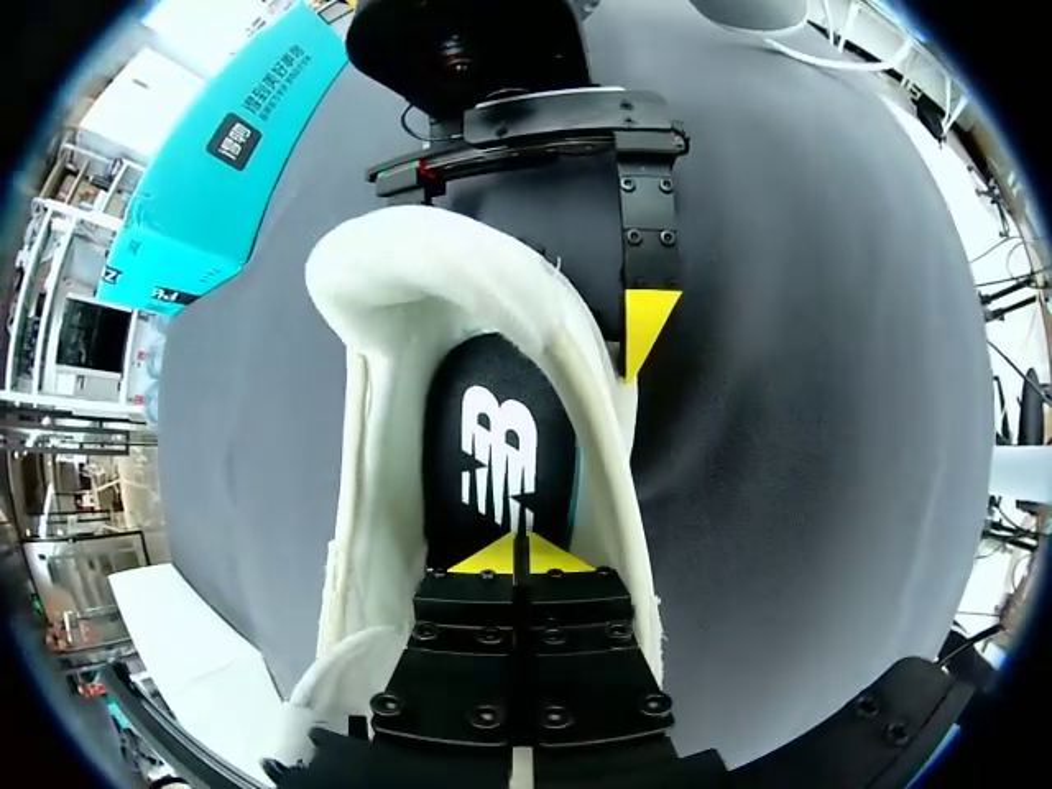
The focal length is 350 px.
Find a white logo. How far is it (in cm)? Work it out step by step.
Location: (510, 461)
Edge pixels: (499, 403), (499, 523)
Apparent size = 523 − 403 = 120 px
Physical size ≈ 4.4 cm
Depth = focal length × physical size ÷ apparent size = 350 × 4.4 ÷ 120 = 12.8 cm
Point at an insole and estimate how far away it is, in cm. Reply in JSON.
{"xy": [498, 431], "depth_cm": 12.3}
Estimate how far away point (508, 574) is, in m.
0.085
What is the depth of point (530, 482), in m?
0.121
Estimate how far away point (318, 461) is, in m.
0.193
